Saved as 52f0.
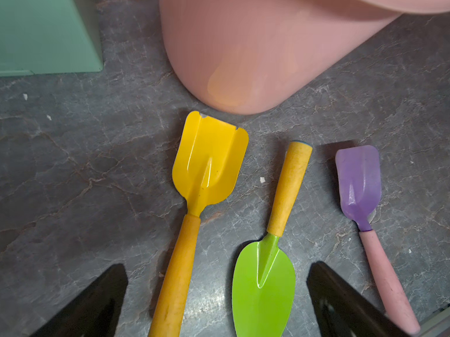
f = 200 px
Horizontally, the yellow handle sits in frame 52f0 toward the right.
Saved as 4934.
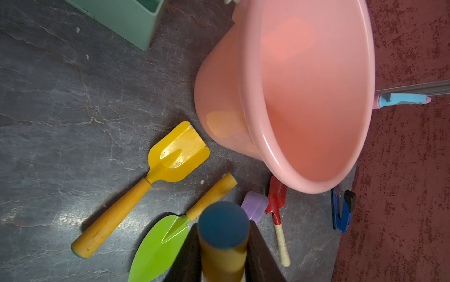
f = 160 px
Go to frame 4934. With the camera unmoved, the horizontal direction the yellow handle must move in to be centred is right.
